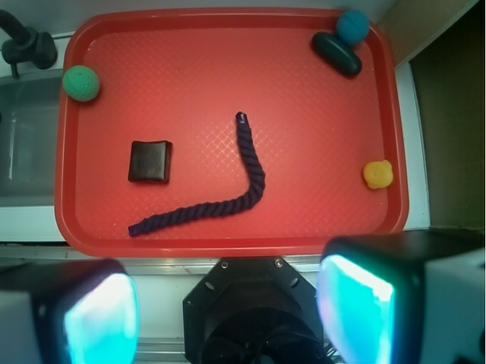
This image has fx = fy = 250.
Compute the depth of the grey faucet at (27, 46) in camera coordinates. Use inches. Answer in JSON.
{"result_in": 10.7}

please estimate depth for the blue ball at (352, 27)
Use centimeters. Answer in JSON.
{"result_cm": 29.1}

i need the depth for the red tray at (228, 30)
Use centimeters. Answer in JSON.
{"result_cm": 30.9}

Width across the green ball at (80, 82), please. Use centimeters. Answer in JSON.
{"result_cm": 3.9}

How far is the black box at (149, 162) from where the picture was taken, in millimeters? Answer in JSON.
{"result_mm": 267}

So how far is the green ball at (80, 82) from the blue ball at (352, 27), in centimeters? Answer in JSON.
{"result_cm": 32.7}

